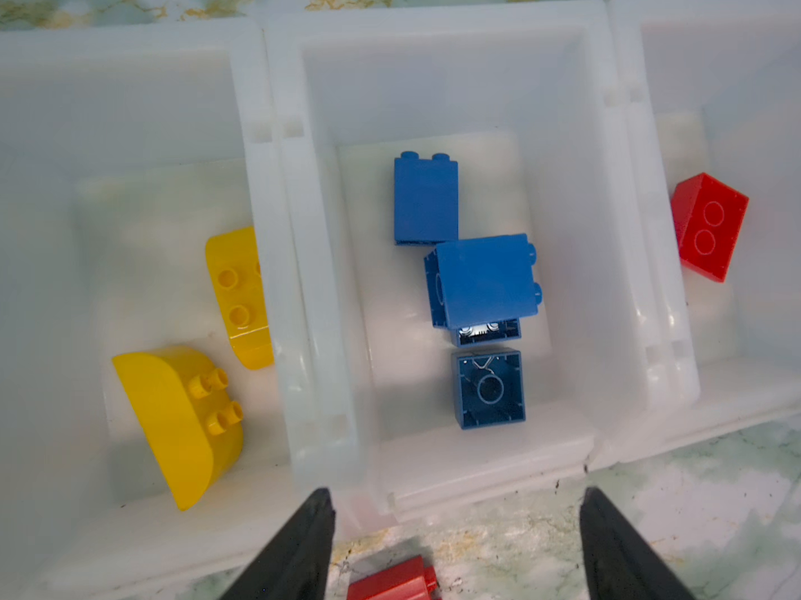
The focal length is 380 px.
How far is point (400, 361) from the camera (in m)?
0.196
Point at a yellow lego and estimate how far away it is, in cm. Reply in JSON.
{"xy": [189, 415], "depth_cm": 15.1}
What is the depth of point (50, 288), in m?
0.153
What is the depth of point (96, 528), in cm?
15.4
